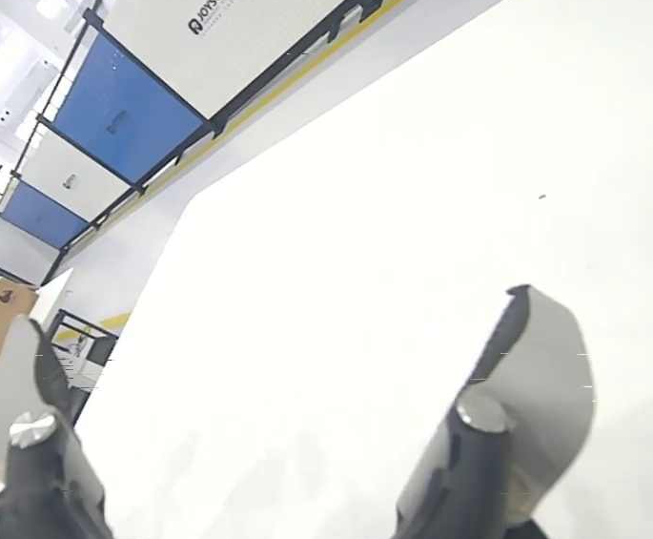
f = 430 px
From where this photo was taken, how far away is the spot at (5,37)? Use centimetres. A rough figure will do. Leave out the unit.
444
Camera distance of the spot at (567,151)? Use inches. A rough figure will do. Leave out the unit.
10
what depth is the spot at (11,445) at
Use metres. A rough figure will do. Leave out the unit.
0.07
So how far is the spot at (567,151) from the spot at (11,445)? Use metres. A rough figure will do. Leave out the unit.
0.28
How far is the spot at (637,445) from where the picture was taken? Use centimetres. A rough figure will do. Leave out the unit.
16
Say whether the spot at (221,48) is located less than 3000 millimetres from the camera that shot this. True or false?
True.
